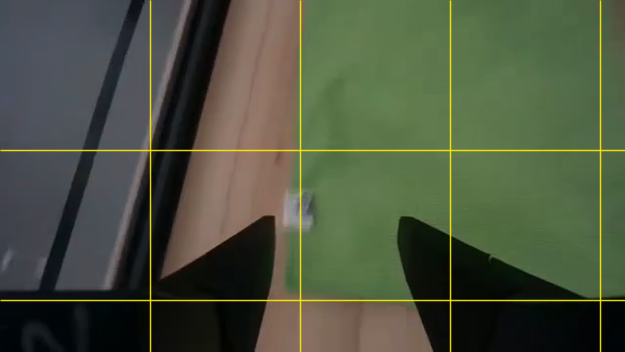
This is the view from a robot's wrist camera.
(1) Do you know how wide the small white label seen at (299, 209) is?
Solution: around 0.017 meters
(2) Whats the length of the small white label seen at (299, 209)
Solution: around 0.026 meters
